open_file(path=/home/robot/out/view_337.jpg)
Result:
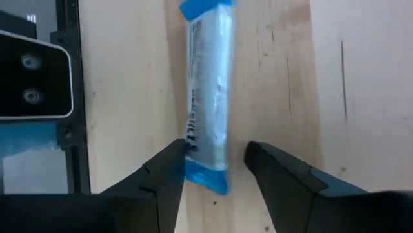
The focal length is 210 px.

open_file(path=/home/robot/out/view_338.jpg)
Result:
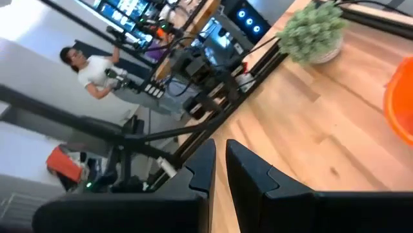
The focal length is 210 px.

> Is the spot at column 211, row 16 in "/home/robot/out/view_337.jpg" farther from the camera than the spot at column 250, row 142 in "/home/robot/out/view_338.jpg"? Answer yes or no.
no
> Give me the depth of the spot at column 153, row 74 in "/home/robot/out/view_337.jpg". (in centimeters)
11.9 cm
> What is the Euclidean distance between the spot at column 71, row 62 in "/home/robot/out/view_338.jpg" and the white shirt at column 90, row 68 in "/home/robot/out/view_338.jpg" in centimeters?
20.3 cm
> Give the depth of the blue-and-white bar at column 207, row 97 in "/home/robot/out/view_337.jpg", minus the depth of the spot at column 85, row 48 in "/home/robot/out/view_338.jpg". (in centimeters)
-308.1 cm
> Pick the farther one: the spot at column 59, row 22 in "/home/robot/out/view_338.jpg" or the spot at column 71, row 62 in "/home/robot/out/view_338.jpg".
the spot at column 59, row 22 in "/home/robot/out/view_338.jpg"
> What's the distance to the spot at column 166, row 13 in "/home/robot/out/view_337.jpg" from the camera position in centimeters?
11.6 cm
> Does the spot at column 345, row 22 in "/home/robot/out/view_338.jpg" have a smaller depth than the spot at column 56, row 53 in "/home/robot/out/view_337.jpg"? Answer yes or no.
no
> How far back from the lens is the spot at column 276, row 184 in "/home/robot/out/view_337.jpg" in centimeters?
8.3 cm
